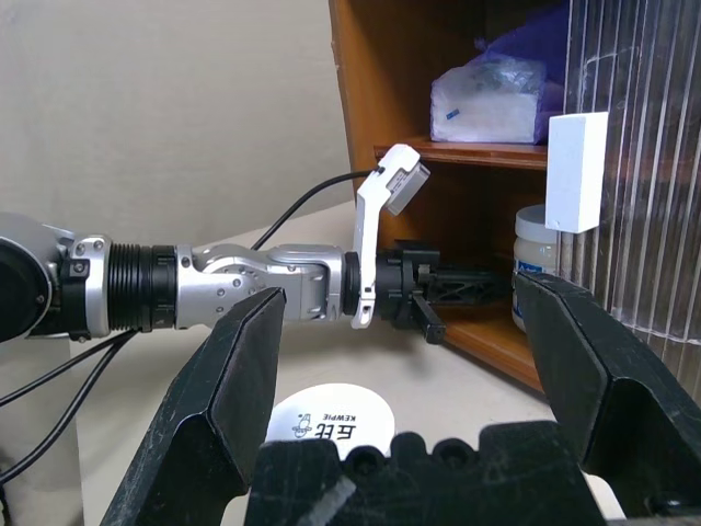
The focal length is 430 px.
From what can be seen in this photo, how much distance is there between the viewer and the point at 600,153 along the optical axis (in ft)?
0.679

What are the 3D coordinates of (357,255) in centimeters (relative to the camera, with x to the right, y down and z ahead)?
(0.8, -0.5, 29.5)

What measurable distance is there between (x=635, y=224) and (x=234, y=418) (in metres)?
0.215

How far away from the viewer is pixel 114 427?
281 millimetres

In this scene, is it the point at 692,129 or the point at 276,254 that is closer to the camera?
the point at 692,129

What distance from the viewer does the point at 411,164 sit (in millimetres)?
288

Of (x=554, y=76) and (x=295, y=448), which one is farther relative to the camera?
(x=554, y=76)

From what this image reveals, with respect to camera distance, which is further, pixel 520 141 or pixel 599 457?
pixel 520 141

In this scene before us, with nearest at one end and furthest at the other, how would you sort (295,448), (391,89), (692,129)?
(295,448), (692,129), (391,89)

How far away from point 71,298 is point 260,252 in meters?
0.113

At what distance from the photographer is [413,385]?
0.308 metres

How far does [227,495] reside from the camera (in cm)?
7.3

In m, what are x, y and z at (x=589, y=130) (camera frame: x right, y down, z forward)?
(0.114, -0.061, 0.198)

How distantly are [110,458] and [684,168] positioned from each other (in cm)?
33.9

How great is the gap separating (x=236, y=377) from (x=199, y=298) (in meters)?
0.205

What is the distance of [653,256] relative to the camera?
20.5 centimetres

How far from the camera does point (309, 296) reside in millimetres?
292

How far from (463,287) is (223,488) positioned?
0.879ft

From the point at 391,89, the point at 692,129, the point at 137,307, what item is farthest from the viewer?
the point at 391,89

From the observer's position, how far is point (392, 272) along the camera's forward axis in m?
0.303

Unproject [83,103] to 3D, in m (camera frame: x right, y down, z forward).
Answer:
(-0.523, -0.317, 0.844)

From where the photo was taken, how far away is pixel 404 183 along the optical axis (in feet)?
0.972

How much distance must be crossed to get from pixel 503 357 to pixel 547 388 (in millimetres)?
217
